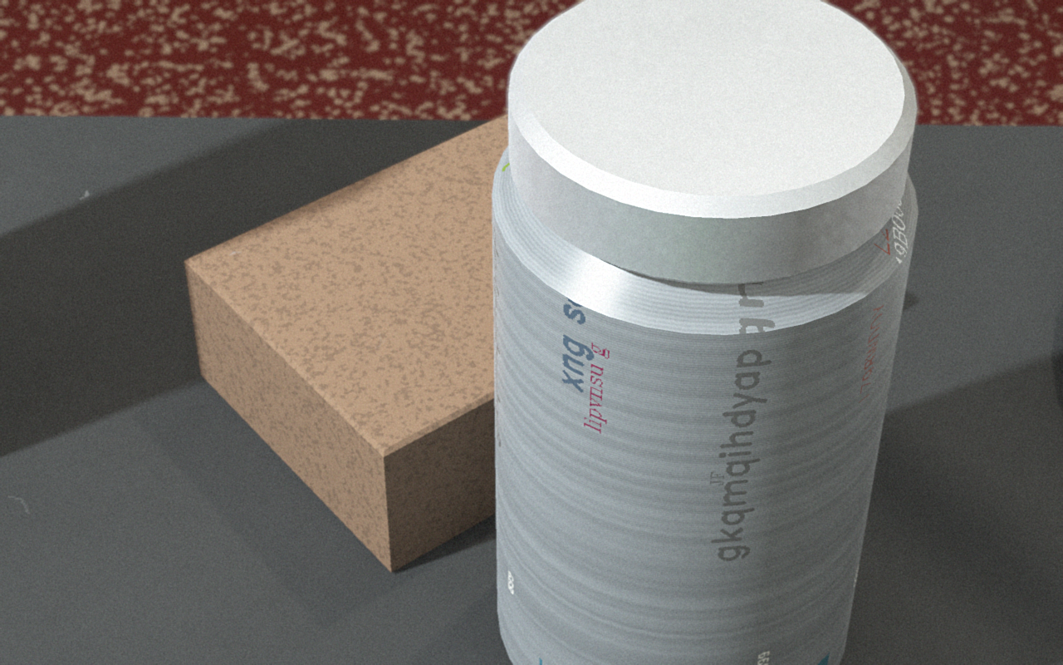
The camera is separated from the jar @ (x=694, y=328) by 266 millimetres.
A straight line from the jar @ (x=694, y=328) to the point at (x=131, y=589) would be 142 millimetres long.
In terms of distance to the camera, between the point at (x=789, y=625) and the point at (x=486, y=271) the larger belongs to the point at (x=486, y=271).
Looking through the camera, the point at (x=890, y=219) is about 279 millimetres away.
